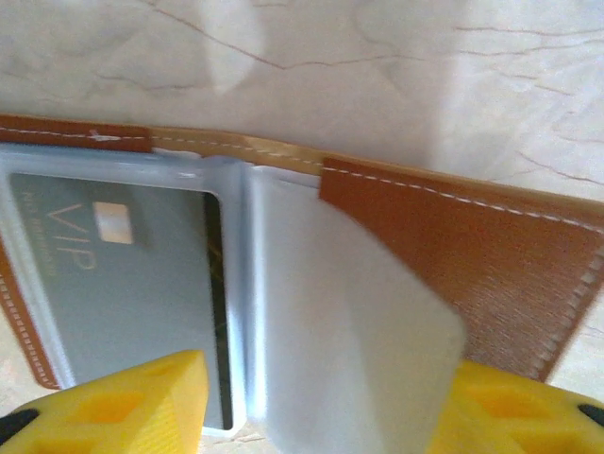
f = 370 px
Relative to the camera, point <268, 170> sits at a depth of 88 millimetres.
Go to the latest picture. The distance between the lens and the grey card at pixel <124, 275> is 99 millimetres.
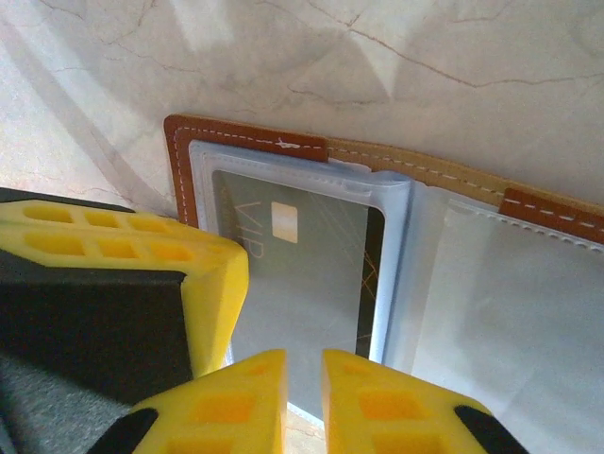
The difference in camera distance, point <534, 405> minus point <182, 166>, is -38 millimetres.
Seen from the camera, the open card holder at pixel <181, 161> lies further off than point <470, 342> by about 36 millimetres.
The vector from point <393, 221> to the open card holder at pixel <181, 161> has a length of 75 millimetres.
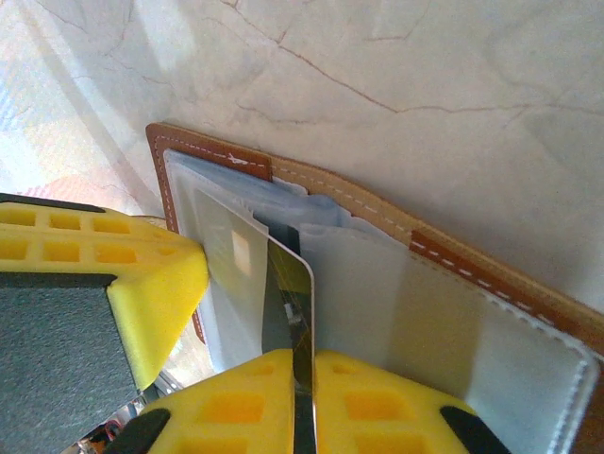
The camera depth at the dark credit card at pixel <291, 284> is 86 millimetres.
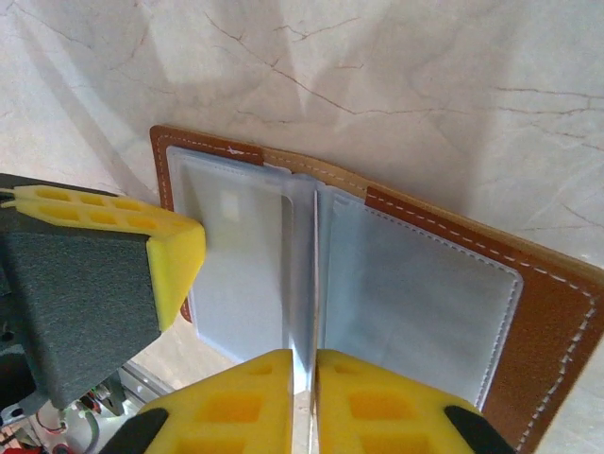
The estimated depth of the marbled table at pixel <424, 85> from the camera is 92 millimetres.
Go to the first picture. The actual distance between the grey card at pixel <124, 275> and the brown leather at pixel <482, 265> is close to 89 millimetres.
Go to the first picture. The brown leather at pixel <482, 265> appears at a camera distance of 82 millimetres.
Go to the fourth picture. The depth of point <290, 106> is 116 millimetres.
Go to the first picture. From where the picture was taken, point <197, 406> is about 85 millimetres away.
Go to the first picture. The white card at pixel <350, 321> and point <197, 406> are 42 millimetres apart.
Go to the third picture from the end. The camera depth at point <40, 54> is 143 millimetres.
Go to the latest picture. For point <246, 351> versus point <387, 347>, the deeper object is point <246, 351>.
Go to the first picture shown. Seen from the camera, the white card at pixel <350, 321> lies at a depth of 96 millimetres.
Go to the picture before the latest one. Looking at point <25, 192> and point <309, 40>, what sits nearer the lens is point <309, 40>.
